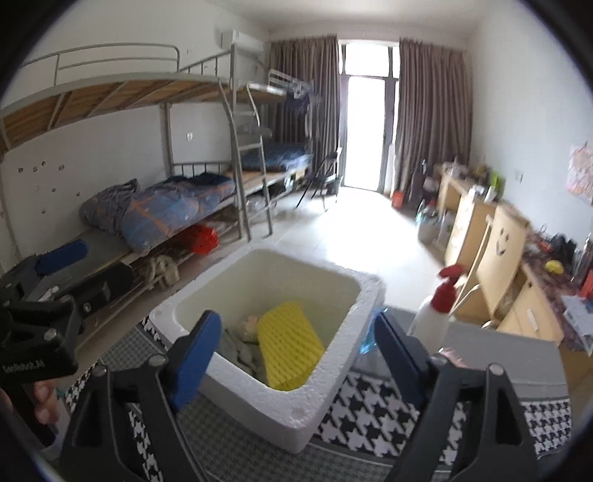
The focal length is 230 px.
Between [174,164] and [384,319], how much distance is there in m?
2.65

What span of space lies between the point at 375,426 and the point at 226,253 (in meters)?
1.86

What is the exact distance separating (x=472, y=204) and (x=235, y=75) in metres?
2.09

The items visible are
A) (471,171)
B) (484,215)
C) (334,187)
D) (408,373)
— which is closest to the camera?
(408,373)

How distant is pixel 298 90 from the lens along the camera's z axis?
235.3 centimetres

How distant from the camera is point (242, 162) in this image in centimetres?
297.3

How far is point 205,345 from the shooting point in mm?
87

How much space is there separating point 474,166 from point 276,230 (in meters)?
2.78

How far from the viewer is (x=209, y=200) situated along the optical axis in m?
1.57

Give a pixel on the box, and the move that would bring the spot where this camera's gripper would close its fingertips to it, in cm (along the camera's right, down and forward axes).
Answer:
[334,366], offset (2.5, 4.3, 1.5)

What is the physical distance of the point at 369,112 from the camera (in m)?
2.96

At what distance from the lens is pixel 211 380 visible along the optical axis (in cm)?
14.1

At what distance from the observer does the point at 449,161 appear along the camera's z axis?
2641 millimetres

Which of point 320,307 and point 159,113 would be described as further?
point 159,113

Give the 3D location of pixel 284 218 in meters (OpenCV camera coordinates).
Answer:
(-0.151, -0.388, 2.596)

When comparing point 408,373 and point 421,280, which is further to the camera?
point 421,280

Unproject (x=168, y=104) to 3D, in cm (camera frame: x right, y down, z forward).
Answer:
(-138.5, -159.1, 176.4)

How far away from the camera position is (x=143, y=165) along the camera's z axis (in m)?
1.81
